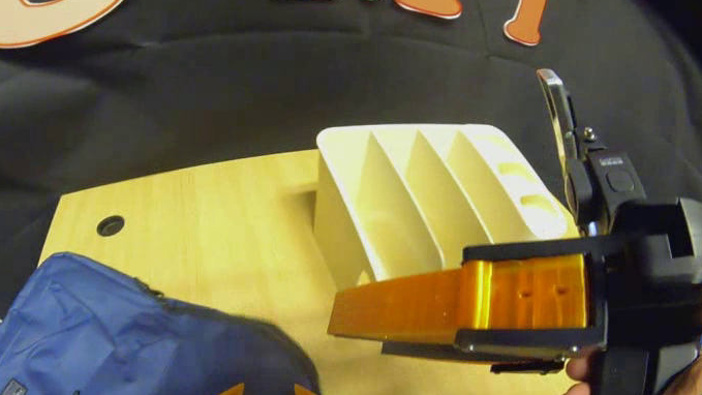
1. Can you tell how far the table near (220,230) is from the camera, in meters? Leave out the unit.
0.526
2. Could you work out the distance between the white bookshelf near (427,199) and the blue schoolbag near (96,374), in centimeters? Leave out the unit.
51.0
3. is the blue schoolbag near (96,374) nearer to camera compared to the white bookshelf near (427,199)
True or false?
true
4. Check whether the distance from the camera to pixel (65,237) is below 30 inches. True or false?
true
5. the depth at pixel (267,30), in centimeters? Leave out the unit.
44.7
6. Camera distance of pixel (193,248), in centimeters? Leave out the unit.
48.4
